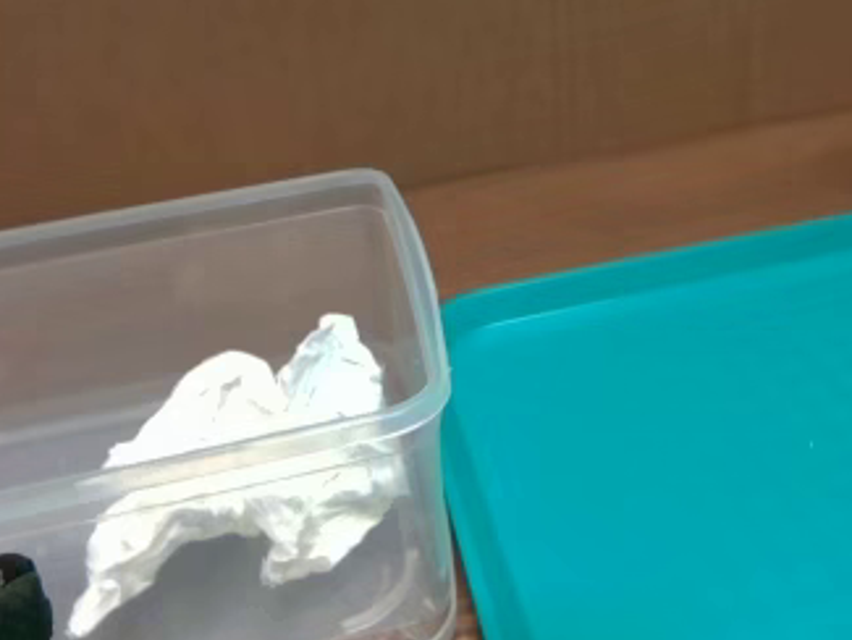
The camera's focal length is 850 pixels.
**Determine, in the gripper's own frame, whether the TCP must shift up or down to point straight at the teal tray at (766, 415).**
down

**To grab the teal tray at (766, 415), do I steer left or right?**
right

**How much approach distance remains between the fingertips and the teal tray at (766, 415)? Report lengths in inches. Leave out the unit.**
9

